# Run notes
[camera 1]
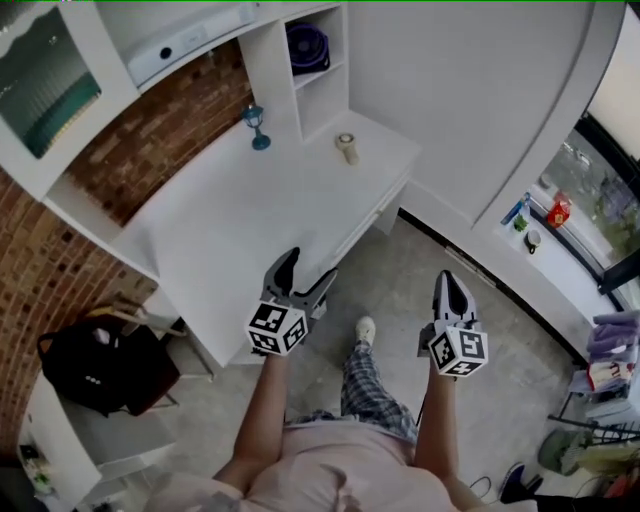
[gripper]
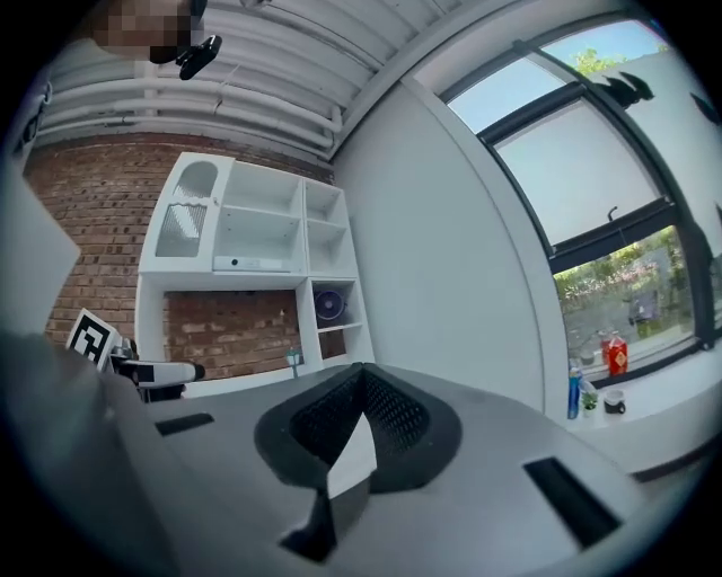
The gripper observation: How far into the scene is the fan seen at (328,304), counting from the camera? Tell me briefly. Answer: It's 82.9 cm away.
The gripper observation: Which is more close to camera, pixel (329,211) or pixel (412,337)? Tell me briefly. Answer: Pixel (412,337) is closer to the camera.
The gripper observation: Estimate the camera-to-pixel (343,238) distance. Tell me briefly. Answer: I'd say 103.5 cm.
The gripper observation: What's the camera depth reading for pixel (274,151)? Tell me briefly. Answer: Close to 123.9 cm.
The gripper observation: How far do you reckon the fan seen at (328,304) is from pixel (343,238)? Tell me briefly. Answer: I get 44.2 cm.
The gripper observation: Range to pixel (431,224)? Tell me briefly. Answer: It's about 76.7 cm away.
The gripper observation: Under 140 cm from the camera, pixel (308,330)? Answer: Yes
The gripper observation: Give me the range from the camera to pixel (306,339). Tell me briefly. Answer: The camera is 81.5 cm from pixel (306,339).
